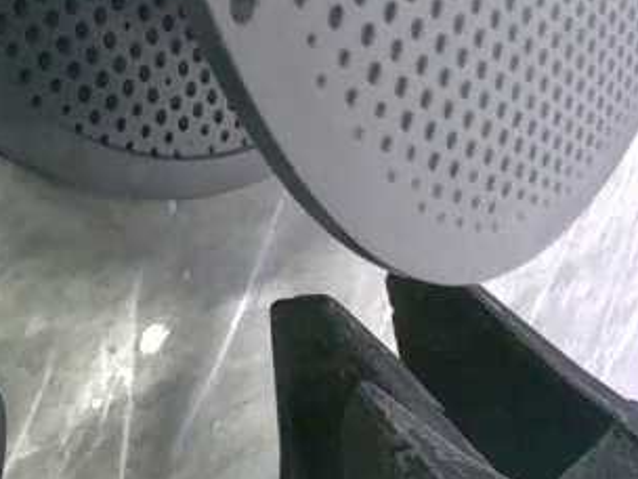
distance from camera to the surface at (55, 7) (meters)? 0.140
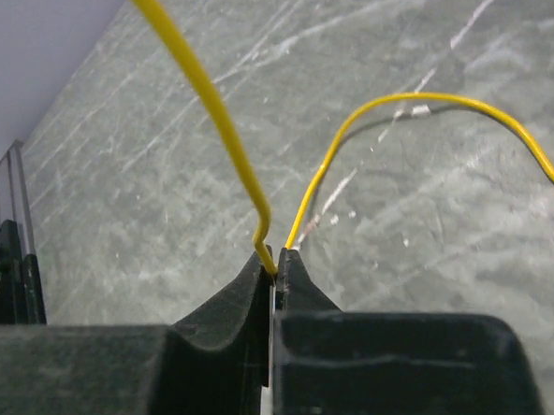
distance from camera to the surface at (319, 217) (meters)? 0.185
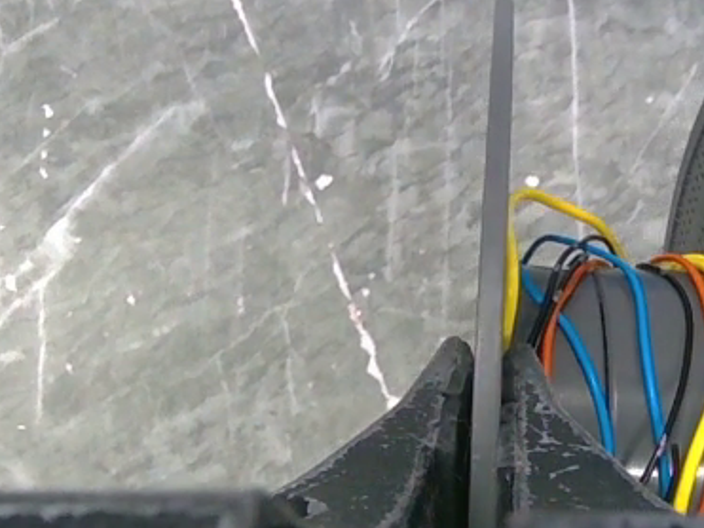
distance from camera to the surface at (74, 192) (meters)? 0.408
